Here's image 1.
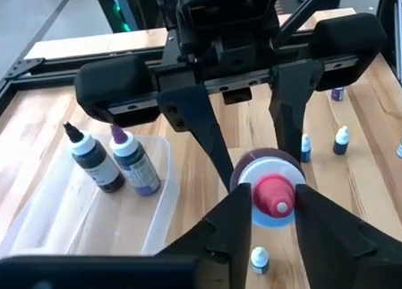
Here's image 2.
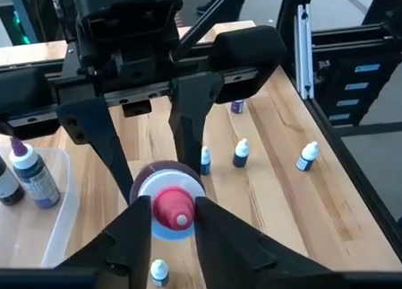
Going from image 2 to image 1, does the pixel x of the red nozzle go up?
yes
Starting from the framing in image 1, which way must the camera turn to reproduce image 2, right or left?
right
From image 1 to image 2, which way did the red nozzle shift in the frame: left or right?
left
